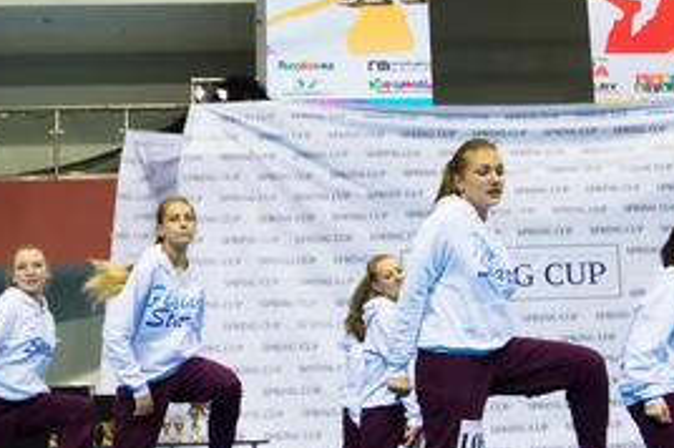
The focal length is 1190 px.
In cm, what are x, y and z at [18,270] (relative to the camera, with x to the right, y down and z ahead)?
(-156, 23, 587)

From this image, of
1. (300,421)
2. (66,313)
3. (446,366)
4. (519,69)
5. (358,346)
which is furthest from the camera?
(66,313)

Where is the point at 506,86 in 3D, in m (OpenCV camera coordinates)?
(1.80, -1.45, 12.51)

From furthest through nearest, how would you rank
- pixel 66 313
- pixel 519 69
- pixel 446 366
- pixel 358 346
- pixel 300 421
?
pixel 66 313 → pixel 519 69 → pixel 300 421 → pixel 358 346 → pixel 446 366

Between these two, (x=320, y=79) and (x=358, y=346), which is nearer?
(x=358, y=346)

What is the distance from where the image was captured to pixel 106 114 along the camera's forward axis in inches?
588

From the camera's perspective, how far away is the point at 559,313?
10832 mm

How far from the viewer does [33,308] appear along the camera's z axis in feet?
19.3

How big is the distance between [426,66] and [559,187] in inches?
105

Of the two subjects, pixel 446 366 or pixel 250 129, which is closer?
pixel 446 366

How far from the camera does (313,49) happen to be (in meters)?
13.2

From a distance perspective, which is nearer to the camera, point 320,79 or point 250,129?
point 250,129

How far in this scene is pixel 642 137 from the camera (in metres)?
11.2

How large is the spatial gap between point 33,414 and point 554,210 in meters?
6.34

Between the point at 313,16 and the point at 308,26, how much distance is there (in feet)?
0.45

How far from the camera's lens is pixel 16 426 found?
5717mm

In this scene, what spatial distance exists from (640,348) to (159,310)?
7.18ft

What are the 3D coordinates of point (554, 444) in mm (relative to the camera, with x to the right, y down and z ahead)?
(1976, 1995, 10844)

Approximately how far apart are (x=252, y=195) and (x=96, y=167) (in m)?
4.07

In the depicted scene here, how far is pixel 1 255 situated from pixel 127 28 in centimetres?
501

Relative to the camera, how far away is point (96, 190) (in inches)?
555

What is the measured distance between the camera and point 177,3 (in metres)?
16.6

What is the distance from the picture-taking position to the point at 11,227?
559 inches
